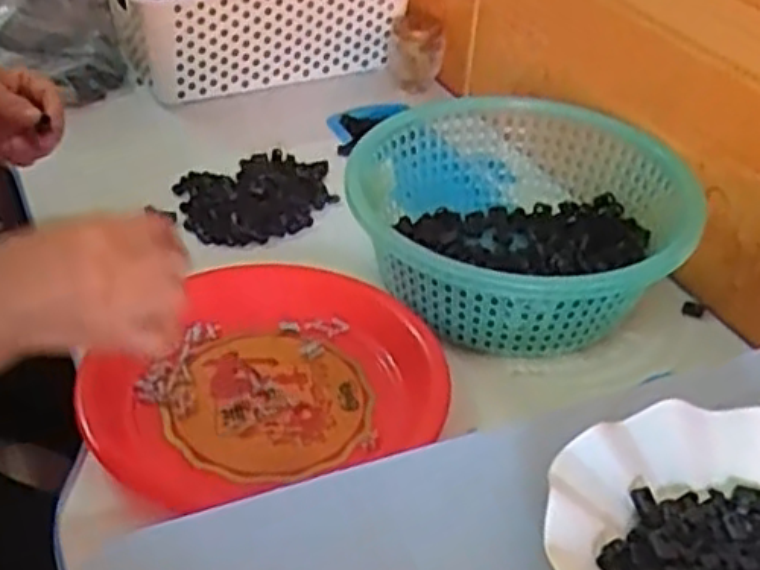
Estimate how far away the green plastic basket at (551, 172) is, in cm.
68.1
